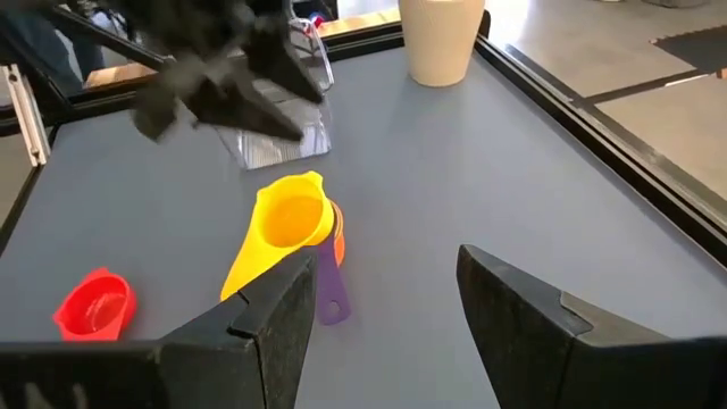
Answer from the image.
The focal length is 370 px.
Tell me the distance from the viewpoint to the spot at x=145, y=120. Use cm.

21.2 cm

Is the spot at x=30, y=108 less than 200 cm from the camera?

yep

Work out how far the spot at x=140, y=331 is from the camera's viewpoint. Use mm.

368 mm

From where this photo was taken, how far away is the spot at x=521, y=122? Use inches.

20.9 in

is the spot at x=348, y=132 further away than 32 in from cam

nope

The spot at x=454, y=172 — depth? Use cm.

46.3 cm

